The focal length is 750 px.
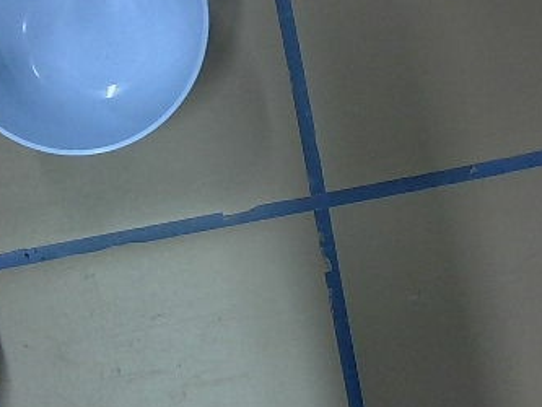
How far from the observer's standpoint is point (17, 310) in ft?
1.644

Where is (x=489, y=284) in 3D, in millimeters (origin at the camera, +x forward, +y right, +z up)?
(499, 144, -53)

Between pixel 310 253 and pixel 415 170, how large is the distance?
8.8cm

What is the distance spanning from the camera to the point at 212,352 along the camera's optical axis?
1.649ft

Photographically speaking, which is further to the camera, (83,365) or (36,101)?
(83,365)

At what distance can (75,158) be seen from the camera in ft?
1.620

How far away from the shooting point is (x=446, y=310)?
50.0 centimetres

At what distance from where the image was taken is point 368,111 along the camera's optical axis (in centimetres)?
49.2

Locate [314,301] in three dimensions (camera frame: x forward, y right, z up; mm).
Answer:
(500, 29, -65)

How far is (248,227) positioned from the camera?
49.7 cm

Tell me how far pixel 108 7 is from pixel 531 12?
269 millimetres

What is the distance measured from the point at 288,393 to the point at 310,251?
9.6cm

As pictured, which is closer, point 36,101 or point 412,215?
point 36,101

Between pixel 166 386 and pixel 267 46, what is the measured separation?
0.235m

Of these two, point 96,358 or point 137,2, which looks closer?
point 137,2

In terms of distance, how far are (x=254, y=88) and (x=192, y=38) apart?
71 millimetres

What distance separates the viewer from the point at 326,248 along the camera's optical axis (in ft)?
1.634

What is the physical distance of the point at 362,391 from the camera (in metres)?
0.504

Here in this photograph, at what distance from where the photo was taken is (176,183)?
1.624 ft

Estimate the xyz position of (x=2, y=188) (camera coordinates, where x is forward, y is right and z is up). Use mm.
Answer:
(495, -176, 10)

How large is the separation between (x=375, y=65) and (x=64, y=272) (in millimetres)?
245
